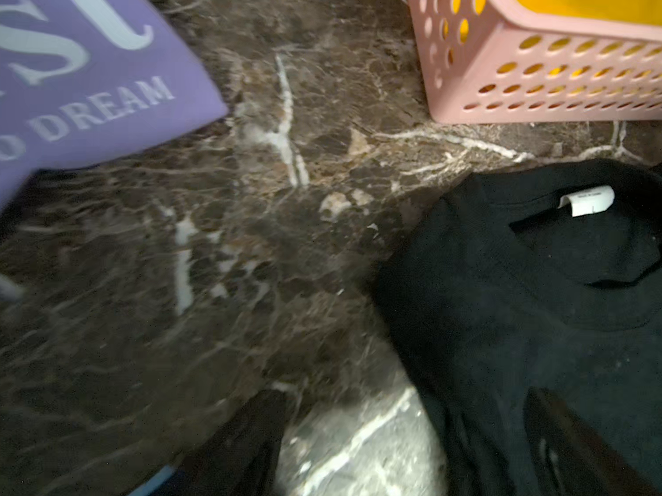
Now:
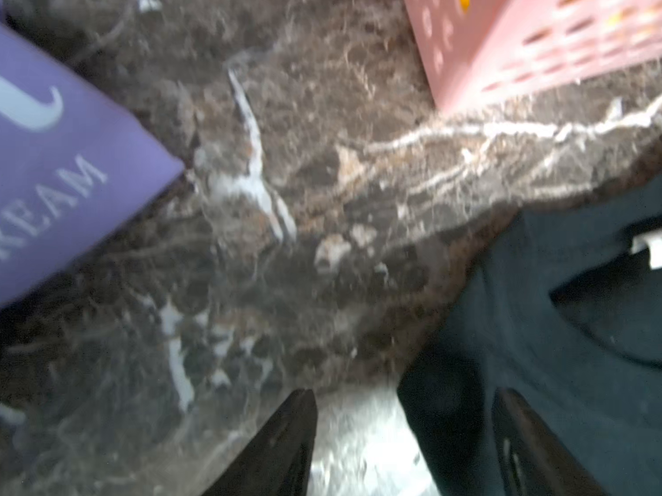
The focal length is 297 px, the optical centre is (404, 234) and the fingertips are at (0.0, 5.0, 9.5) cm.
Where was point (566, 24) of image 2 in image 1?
[526, 64]
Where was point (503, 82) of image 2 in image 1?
[480, 105]
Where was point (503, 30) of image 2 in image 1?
[486, 54]
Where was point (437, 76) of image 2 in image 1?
[435, 91]
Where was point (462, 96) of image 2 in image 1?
[451, 106]
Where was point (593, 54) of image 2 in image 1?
[542, 99]
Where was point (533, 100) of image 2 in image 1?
[500, 130]
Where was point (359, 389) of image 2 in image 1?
[340, 324]
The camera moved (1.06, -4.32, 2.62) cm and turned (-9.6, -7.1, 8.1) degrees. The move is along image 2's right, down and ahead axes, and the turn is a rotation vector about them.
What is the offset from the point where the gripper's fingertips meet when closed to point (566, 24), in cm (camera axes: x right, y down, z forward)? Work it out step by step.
Match in image 1: (526, 64)
Lens distortion: small, but non-square pixels can throw off triangulation
Estimated depth ≈ 8.7 cm
Right of the camera ≈ 4.8 cm
Down from the camera ≈ -5.8 cm
From the fingertips = (right, down, depth) - fingertips = (4.8, -5.8, 8.7) - (0.0, 5.0, 9.5) = (4.8, -10.8, -0.8) cm
Between the fingers? no
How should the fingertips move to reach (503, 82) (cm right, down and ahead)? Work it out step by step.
Match in image 1: (480, 105)
Lens distortion: small
Corrected for the turn = (480, 105) rotated by (9.6, 7.1, -8.1) degrees = (505, 20)
Disparity in y = 20 - 82 = -62 px
Pixels from centre = 20 - 234 = -214 px
Depth = (focal length × move down - pixels from centre × move ahead) / disparity = (297 × (-4.32) - (-214) × 2.62) / (-62) = (-1283.04 - (-560.68)) / (-62) = -722.36 / (-62) = 11.7 cm
Right of the camera ≈ 3.9 cm
Down from the camera ≈ -5.6 cm
From the fingertips = (right, down, depth) - fingertips = (3.9, -5.6, 11.7) - (0.0, 5.0, 9.5) = (3.9, -10.6, 2.2) cm
Between the fingers? no
